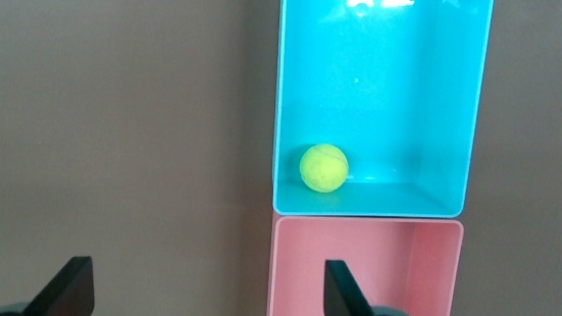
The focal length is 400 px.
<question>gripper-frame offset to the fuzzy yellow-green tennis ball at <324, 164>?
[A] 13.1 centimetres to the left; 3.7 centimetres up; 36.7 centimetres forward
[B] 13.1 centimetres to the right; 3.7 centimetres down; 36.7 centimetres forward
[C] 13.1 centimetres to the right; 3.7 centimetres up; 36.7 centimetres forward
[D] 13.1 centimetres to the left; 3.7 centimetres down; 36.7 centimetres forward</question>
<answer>B</answer>
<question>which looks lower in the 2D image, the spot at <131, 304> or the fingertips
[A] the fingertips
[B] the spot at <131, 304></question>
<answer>B</answer>
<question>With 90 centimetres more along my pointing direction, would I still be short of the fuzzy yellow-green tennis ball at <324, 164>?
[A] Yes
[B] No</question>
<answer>B</answer>
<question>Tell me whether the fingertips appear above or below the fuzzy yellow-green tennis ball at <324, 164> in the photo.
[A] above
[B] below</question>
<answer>B</answer>
